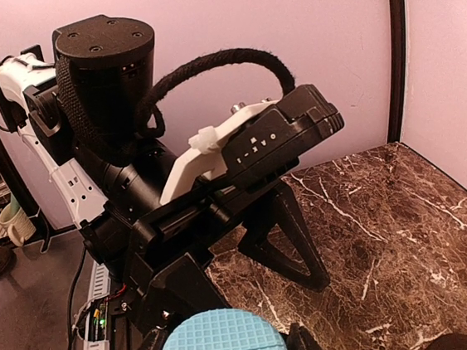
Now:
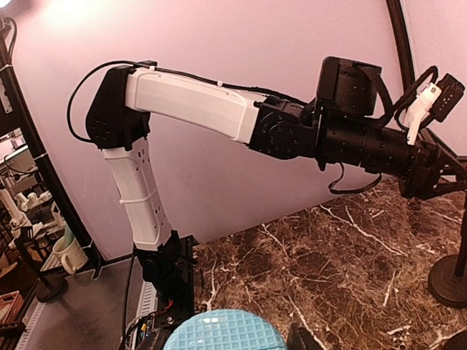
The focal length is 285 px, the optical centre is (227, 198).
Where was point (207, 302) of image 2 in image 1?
hidden
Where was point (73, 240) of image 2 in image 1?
[19, 209]
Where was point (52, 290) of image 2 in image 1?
[0, 266]
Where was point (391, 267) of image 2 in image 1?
[370, 254]
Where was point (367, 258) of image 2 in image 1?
[343, 241]
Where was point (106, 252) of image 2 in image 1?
[55, 220]
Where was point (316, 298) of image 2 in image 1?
[288, 286]
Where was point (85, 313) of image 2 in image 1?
[34, 294]
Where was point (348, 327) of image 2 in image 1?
[324, 322]
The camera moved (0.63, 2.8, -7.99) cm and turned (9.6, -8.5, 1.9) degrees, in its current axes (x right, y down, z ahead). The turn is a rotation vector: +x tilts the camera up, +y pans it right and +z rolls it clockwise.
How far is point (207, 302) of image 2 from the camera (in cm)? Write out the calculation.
Same point in image 1: hidden, so can't triangulate
Estimated depth ≈ 53.4 cm
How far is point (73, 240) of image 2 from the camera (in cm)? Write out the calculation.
Same point in image 1: (19, 209)
Lens distortion: too large to triangulate
Estimated depth ≈ 76.3 cm
